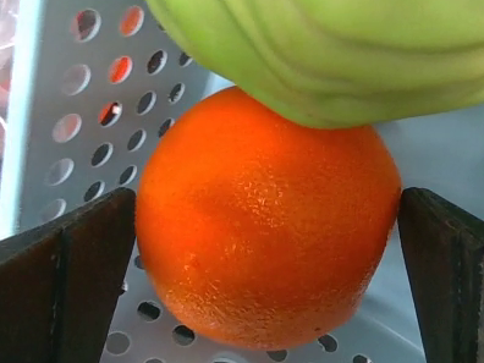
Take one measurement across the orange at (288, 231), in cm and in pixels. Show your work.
True size ≈ 6.5 cm
Endpoints: (139, 188), (380, 258)
Apparent size = √((380 − 139)² + (258 − 188)²) = 251 px
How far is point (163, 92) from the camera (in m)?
0.160
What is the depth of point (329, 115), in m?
0.087
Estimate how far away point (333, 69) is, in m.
0.074
